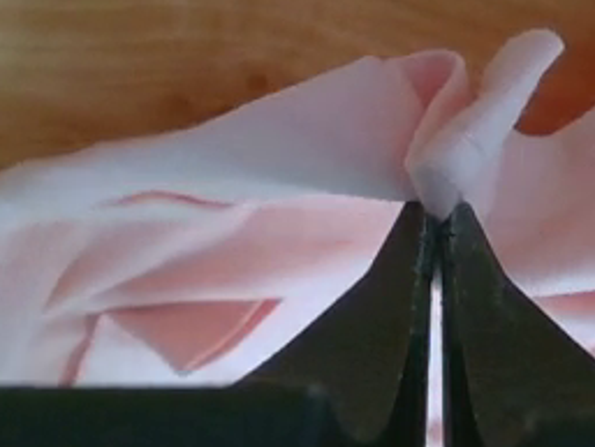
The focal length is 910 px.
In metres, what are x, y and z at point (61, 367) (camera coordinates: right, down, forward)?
(-0.062, 0.037, 0.261)

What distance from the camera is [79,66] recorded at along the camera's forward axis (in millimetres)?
207

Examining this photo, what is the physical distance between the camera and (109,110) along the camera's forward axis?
21.7cm

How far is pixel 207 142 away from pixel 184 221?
0.146 ft

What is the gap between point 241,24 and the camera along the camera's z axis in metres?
0.209

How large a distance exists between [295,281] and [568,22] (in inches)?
4.02

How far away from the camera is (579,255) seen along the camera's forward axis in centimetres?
22.0

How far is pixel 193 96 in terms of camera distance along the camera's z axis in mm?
220

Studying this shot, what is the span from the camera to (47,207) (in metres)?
0.219

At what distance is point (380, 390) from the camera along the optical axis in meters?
0.079

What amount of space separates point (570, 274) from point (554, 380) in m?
0.148

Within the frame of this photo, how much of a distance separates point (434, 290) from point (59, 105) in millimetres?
128

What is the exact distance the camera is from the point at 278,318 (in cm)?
26.2

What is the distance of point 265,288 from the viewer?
0.835 feet

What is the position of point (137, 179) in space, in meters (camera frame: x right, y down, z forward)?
(-0.035, -0.010, 0.208)

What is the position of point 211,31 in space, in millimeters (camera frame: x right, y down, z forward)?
(-19, -44, 208)
